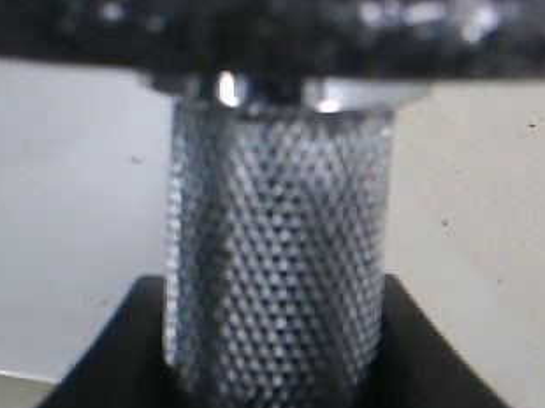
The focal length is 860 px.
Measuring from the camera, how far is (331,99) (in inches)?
3.16

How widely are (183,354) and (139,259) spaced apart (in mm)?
156

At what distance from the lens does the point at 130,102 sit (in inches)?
10.40

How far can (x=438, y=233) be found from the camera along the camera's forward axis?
0.247 m

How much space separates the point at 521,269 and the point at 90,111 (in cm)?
13.4

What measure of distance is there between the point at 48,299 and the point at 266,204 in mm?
172

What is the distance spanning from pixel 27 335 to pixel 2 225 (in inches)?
1.31

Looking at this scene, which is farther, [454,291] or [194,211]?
[454,291]

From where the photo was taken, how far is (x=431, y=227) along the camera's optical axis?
0.248 metres

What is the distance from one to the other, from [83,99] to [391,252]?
0.104 m

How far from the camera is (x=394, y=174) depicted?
0.836ft

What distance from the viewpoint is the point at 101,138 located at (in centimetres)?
26.0

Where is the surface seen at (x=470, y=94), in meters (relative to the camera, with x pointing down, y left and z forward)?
(-0.034, -0.061, 0.264)

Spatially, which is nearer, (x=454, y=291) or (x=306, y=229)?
(x=306, y=229)

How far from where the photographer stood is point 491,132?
0.259 metres

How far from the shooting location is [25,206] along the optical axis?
0.253m

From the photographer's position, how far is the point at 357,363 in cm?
9.2

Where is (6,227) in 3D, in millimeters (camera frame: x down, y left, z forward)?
(7, 76, 251)

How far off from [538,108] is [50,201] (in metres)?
0.149

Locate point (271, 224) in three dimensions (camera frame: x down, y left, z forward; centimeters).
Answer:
(0.2, 0.0, 8.4)

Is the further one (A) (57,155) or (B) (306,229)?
(A) (57,155)
